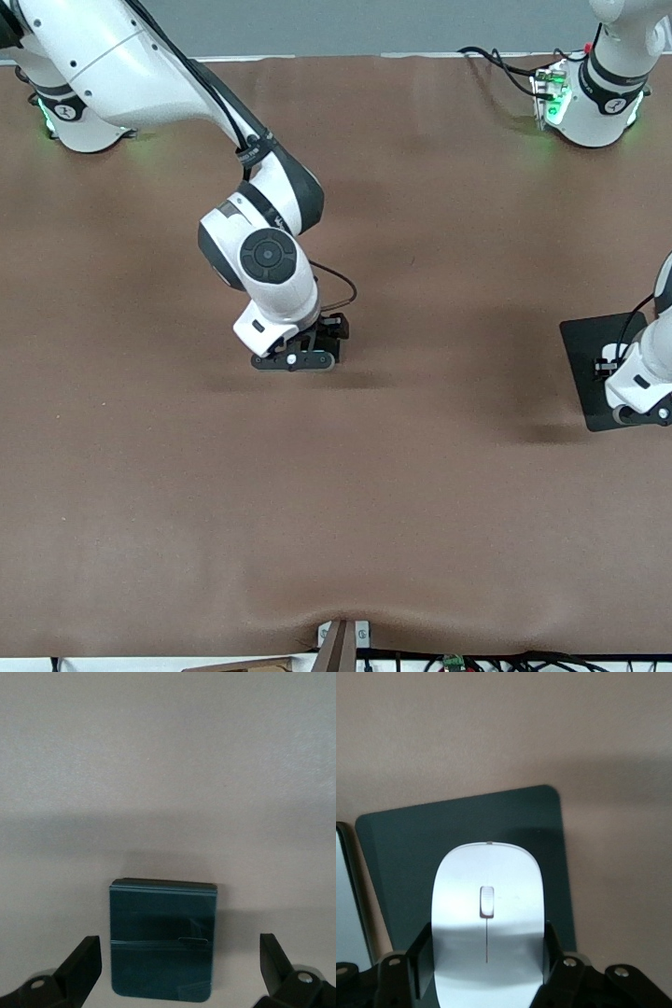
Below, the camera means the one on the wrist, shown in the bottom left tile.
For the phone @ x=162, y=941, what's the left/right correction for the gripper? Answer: 1.3 cm to the left
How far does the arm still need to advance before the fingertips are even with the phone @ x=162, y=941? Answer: 1.4 cm
